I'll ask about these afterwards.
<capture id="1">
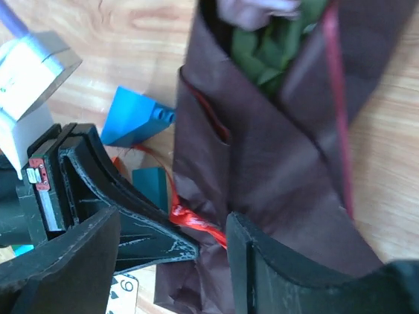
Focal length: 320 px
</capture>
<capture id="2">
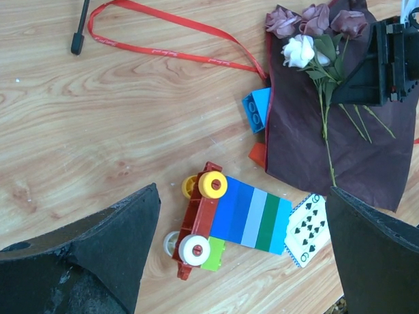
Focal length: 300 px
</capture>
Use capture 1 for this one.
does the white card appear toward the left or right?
left
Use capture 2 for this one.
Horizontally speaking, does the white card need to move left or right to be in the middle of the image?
left
